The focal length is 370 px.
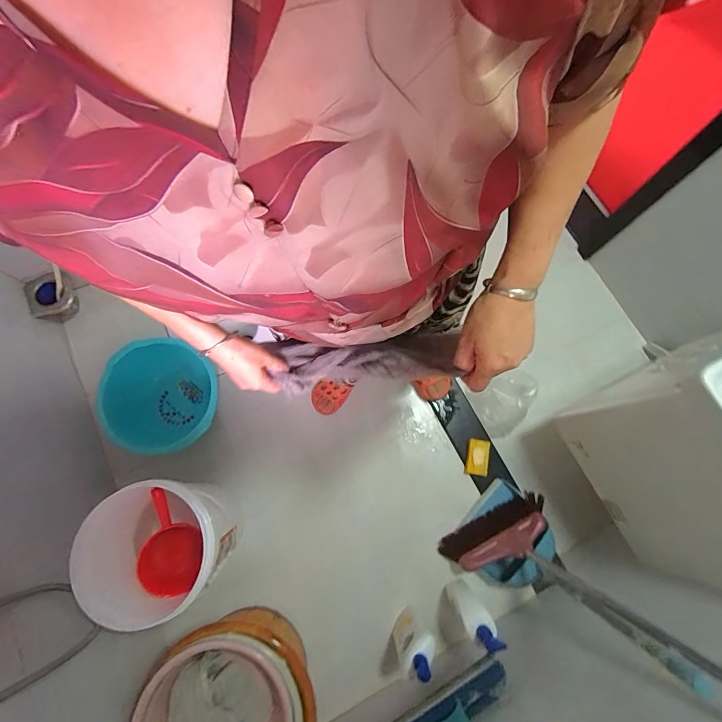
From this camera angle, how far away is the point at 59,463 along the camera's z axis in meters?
1.021

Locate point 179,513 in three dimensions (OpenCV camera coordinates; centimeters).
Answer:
(-51.6, 43.4, 105.7)

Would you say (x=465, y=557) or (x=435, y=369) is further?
(x=465, y=557)

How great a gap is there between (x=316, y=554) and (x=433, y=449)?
479 mm

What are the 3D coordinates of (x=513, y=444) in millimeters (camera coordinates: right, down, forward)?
(538, 293, 1308)

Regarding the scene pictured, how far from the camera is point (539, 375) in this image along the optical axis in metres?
1.430

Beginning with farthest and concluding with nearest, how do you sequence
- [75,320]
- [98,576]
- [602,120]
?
[75,320], [98,576], [602,120]

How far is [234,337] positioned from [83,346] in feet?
3.733

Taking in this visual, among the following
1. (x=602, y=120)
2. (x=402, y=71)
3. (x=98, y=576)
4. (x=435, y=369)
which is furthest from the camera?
(x=98, y=576)

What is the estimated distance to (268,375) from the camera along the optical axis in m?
0.556

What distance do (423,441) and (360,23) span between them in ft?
3.794

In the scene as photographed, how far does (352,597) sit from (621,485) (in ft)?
2.730

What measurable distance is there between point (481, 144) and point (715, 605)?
44.49 inches

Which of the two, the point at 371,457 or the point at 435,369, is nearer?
the point at 435,369

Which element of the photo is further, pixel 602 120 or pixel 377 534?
pixel 377 534

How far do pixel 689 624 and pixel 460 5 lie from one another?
1.214 metres

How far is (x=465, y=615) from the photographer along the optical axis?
3.013ft

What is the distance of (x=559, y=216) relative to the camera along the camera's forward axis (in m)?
0.339

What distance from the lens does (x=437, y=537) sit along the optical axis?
44.10 inches

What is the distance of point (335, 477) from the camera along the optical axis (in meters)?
1.183

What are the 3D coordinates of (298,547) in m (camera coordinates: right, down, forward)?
(-0.188, 0.560, 1.115)

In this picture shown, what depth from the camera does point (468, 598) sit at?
0.943 m

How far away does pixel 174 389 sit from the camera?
1.200m
